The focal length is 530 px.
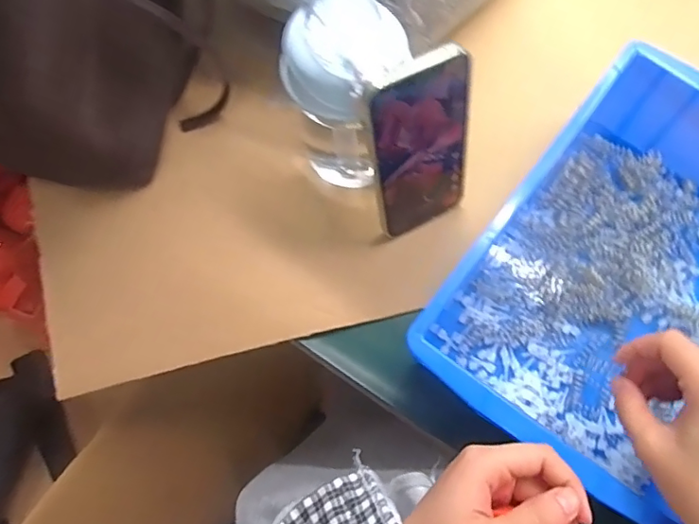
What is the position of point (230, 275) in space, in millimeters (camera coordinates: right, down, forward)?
(-88, 12, 420)

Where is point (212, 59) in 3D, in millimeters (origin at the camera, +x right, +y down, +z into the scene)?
(-107, -162, 462)

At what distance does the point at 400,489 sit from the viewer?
342 mm

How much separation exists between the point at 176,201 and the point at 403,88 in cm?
21.7

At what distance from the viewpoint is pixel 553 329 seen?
38.4 centimetres

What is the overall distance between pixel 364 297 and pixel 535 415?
0.513ft

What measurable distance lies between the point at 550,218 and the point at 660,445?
0.687ft

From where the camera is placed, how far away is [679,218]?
408mm

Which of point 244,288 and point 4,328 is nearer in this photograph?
point 244,288

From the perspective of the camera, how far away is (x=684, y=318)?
1.240 ft

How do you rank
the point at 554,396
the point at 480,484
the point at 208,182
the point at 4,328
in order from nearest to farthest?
1. the point at 480,484
2. the point at 554,396
3. the point at 208,182
4. the point at 4,328

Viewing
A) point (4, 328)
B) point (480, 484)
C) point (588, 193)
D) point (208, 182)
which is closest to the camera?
point (480, 484)

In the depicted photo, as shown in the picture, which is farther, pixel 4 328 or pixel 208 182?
pixel 4 328

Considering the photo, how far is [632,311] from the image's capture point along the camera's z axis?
38.5cm

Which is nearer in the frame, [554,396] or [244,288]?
[554,396]

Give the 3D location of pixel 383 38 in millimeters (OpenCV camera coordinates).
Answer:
(23, -133, 329)

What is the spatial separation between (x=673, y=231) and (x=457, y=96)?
0.218 metres

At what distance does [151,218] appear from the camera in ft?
1.452

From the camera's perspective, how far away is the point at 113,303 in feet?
1.392

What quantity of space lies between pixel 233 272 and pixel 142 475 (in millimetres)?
224

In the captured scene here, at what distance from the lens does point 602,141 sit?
0.444 meters

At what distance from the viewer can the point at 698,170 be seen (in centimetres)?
41.5

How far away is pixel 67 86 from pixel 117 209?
0.409ft
